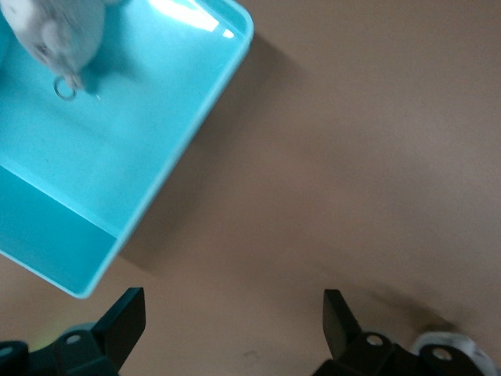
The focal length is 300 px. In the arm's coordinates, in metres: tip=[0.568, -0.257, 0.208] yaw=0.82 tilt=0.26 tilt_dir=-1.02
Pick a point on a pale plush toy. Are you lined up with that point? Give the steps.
Pale plush toy: at (59, 31)
Going straight down, the gripper lands at: (256, 184)
Error right in the image ≈ -0.157 m
Error up in the image ≈ 0.158 m
Image right, in the arm's axes = (cos(yaw), sin(yaw)) = (cos(0.82), sin(0.82)) = (0.682, 0.731)
Image up, in the arm's axes = (-sin(yaw), cos(yaw)) = (-0.731, 0.682)
Move = error right · image right + error up · image up = -0.157 · (0.682, 0.731) + 0.158 · (-0.731, 0.682) = (-0.223, -0.007) m
New position = tip + move = (0.568, -0.257) + (-0.223, -0.007) = (0.345, -0.264) m
Length of the move = √((-0.223)² + (-0.007)²) = 0.223 m
Lined up (within 0.02 m)? 0.223 ≥ 0.02, so no
